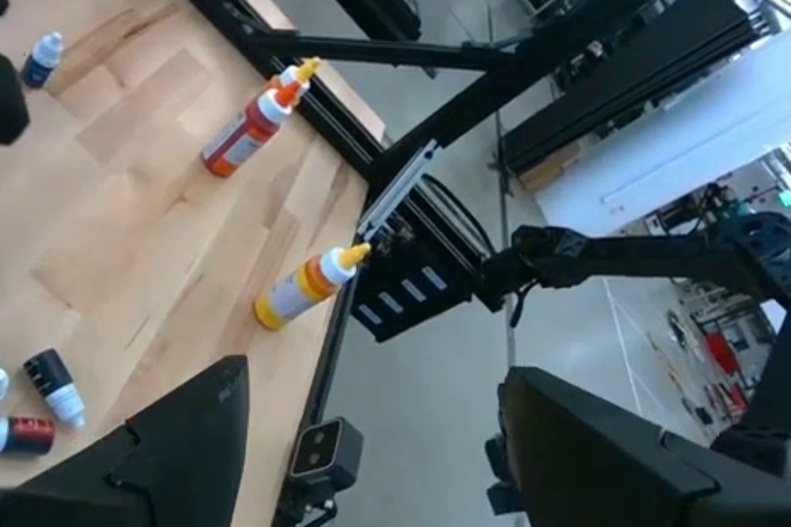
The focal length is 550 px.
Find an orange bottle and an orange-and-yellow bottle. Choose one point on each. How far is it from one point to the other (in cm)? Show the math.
Orange bottle: pixel (251, 128), depth ≈ 47.8 cm
Orange-and-yellow bottle: pixel (312, 283), depth ≈ 44.0 cm
Offset in the image plane ≈ 14.5 cm
Depth offset = 47.8 - 44.0 = 3.8 cm
Total distance = sqrt(offset in the image plane^2 + depth offset^2) = sqrt(14.5^2 + 3.8^2) = 15.0 cm
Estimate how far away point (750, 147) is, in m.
3.299
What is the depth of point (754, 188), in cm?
403.0
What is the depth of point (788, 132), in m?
3.209
